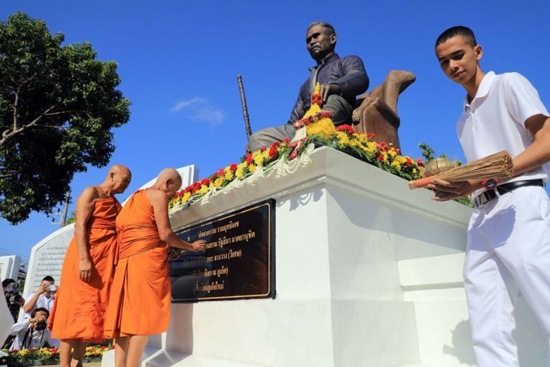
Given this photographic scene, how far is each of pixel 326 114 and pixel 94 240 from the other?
235cm

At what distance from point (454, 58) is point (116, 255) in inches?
123

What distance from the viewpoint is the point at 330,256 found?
2.40m

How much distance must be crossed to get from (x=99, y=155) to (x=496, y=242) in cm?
1342

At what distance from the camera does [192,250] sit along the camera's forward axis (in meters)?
3.47

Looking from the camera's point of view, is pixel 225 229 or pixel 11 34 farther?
pixel 11 34

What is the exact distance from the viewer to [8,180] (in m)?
12.6

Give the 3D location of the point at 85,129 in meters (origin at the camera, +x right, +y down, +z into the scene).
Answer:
(-6.25, -1.78, 12.35)

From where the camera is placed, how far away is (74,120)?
488 inches

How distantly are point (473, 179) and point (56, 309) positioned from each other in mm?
3447

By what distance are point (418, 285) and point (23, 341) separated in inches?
283

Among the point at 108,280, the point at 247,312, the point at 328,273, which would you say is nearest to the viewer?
the point at 328,273

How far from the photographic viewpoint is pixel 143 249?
311 centimetres

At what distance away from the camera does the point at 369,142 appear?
3074 mm

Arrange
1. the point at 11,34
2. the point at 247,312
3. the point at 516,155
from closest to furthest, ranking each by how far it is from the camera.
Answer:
1. the point at 516,155
2. the point at 247,312
3. the point at 11,34

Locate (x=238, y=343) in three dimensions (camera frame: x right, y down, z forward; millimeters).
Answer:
(-271, 1200, 2811)

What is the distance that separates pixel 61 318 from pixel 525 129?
3573 mm

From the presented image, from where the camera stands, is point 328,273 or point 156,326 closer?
point 328,273

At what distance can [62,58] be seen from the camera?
11.7 meters

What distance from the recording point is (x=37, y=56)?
452 inches

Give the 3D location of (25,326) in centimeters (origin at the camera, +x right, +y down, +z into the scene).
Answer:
(-459, 262, 688)

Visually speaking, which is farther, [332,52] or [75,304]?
[332,52]

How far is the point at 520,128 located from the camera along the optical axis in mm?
1603
